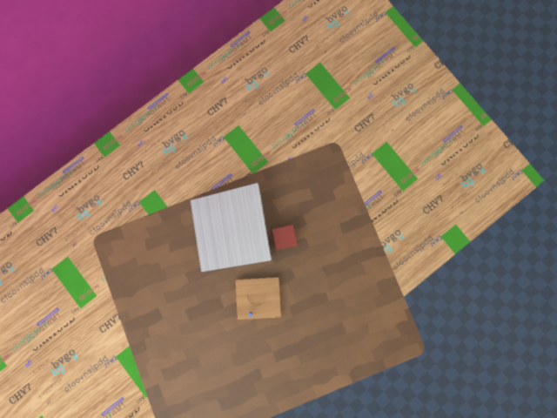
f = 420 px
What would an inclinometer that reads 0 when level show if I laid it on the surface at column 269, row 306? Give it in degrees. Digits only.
1
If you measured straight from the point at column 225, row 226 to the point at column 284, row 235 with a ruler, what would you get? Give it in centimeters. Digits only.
10
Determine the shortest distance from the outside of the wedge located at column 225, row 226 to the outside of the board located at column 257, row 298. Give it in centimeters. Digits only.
2
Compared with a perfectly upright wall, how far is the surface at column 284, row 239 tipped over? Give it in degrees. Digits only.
90
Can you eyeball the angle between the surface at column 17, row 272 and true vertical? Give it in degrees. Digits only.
90
